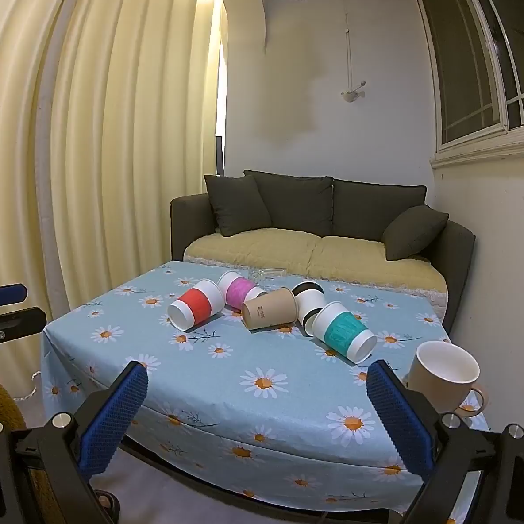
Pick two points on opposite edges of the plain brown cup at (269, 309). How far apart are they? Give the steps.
True span ≈ 6.3 cm
Opposite edges: (266, 292), (272, 327)
Apparent span = √((272 - 266)² + (327 - 292)²) = 36 px
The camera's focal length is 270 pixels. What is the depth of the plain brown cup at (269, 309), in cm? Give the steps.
Depth = focal length × true span / apparent span = 270 × 6.3 / 36 = 47.2 cm
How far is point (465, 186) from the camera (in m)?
0.863
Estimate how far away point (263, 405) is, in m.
0.317
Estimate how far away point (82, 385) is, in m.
0.450
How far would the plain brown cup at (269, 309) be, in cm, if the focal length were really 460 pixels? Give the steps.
Depth = focal length × true span / apparent span = 460 × 6.3 / 36 = 80.5 cm
